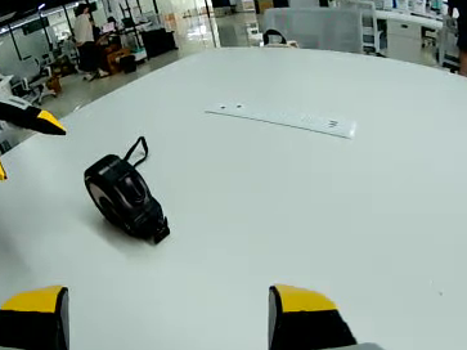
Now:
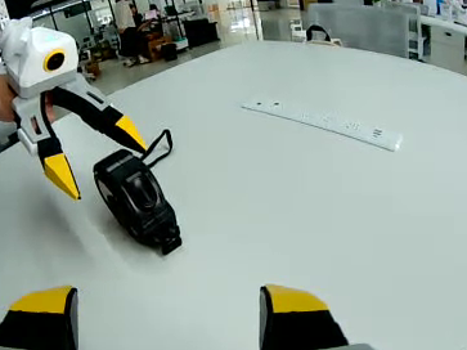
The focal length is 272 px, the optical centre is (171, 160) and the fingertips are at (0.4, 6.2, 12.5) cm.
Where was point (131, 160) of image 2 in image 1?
[120, 163]
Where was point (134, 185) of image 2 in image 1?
[126, 184]
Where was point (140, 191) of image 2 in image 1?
[132, 188]
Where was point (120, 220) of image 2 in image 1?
[111, 219]
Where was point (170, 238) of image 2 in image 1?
[160, 228]
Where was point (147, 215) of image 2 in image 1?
[137, 210]
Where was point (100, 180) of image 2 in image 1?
[93, 183]
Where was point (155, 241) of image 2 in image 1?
[147, 232]
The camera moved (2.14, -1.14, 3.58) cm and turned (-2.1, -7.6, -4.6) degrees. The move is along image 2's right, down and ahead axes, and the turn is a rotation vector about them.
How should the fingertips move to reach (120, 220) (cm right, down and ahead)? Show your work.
In image 1: (111, 219)
Lens distortion: small
Corrected for the turn = (111, 219) rotated by (2.1, 7.6, 4.6) degrees = (144, 204)
Disparity in x = 144 - 120 = 24 px
Pixels from centre = 144 - 171 = -27 px
Depth = (focal length · move right - pixels from centre · move ahead) / disparity = (272 · 2.14 - (-27) · 3.58) / 24 = (582.08 - (-96.66)) / 24 = 678.74 / 24 = 28.3 cm
Right of the camera ≈ -5.5 cm
Down from the camera ≈ 6.4 cm
From the fingertips = (right, down, depth) - fingertips = (-5.5, 6.4, 28.3) - (0.4, 6.2, 12.5) = (-5.9, 0.2, 15.8) cm
Would closing now pinch that exact spot? no
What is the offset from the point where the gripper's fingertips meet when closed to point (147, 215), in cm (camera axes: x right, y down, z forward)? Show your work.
In image 1: (137, 210)
Lens distortion: small
Corrected for the turn = (137, 210) rotated by (2.1, 7.6, 4.6) degrees = (170, 198)
Disparity in x = 170 - 147 = 23 px
Pixels from centre = 170 - 171 = -1 px
Depth = (focal length · move right - pixels from centre · move ahead) / disparity = (272 · 2.14 - (-1) · 3.58) / 23 = (582.08 - (-3.58)) / 23 = 585.66 / 23 = 25.5 cm
Right of the camera = (x - centre x) · depth / focal length = (147 - 171) · 25.5 / 272 = -2.2 cm
Down from the camera = (y - centre y) · depth / focal length = (215 - 160) · 25.5 / 272 = 5.2 cm
From the fingertips = (right, down, depth) - fingertips = (-2.2, 5.2, 25.5) - (0.4, 6.2, 12.5) = (-2.6, -1.0, 13.0) cm
Would closing now pinch that exact spot? no
